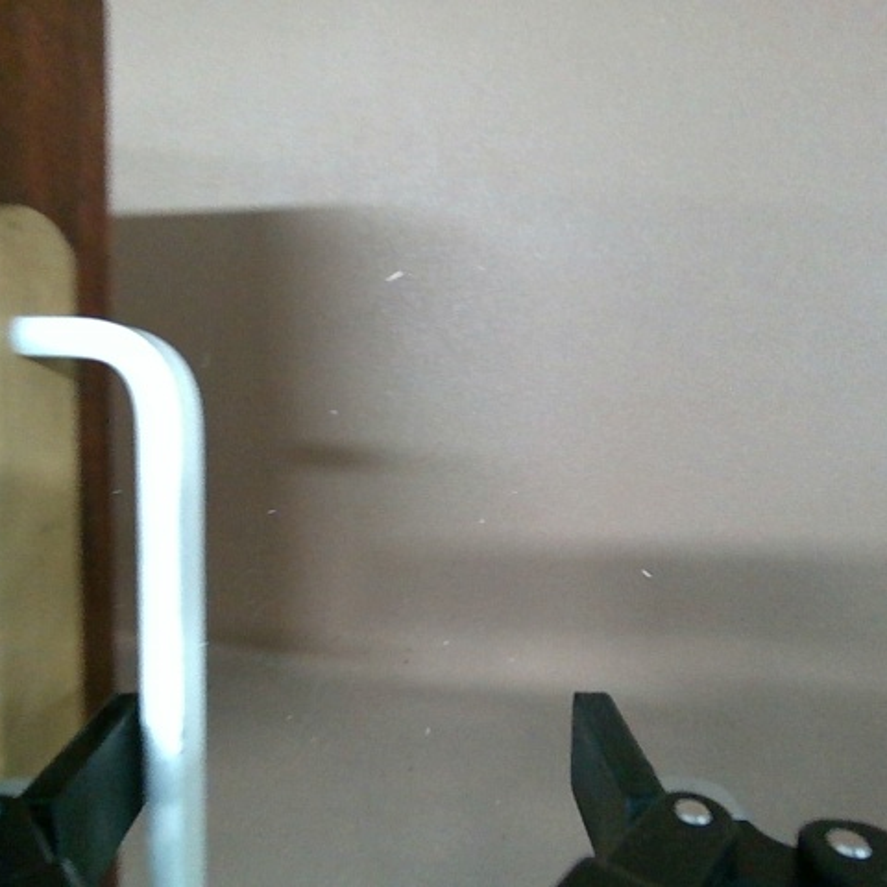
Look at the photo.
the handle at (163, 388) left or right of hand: Left.
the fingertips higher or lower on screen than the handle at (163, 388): Lower.
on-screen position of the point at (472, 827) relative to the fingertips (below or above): Below.
